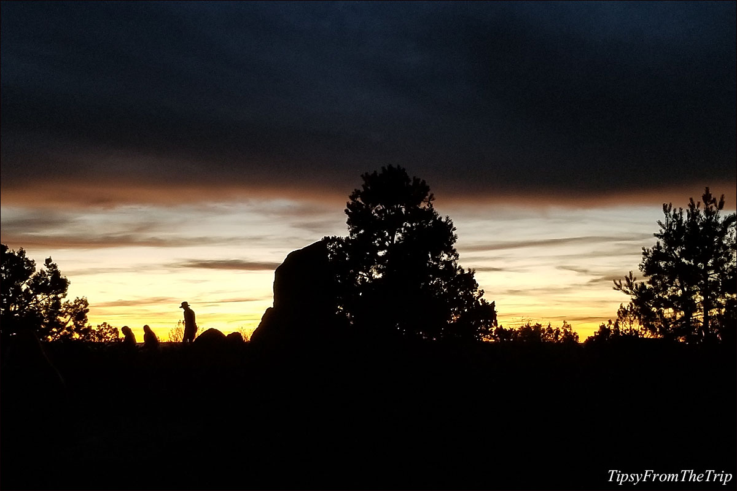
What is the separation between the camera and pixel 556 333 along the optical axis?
154 feet

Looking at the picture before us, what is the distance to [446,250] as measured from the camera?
34500mm

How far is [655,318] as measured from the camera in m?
31.3

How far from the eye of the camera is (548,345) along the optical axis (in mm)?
16375

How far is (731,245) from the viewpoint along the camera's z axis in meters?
30.1

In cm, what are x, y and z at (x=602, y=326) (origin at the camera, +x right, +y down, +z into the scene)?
(1303, 454, 3594)

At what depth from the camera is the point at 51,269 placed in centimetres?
3934

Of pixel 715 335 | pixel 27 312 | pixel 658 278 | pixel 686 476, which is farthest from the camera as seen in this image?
pixel 27 312

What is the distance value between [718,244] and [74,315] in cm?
3587

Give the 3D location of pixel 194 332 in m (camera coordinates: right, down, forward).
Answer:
(-6.68, 3.36, 24.73)

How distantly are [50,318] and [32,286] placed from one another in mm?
2246

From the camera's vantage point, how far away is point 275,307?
21438 millimetres

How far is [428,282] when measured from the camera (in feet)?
108

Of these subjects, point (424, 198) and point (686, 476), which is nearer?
point (686, 476)

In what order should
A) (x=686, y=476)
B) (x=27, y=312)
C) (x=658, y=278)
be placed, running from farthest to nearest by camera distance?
(x=27, y=312)
(x=658, y=278)
(x=686, y=476)

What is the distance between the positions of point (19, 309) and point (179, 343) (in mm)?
18500

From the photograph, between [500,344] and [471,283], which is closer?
[500,344]

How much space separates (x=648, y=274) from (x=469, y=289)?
348 inches

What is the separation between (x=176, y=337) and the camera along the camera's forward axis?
95.0 feet

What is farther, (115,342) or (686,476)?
(115,342)

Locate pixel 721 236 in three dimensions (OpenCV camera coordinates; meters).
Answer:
(16.58, -0.42, 30.28)

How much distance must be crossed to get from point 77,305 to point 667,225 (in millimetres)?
33921

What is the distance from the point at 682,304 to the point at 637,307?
2.05 m
